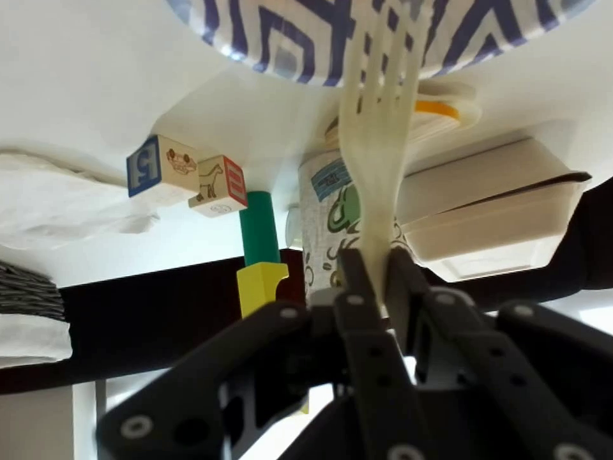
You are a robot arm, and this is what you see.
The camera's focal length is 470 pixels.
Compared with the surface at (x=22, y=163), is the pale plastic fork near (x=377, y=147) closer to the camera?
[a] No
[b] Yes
b
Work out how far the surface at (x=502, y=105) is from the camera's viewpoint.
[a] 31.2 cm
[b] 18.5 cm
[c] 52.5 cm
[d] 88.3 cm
a
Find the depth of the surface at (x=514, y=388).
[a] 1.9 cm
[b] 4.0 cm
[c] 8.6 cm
c
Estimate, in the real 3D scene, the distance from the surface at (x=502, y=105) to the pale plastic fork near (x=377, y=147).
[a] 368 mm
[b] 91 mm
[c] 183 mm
c
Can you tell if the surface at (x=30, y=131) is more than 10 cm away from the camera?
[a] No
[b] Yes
b
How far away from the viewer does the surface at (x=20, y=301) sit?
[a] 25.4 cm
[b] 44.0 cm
b
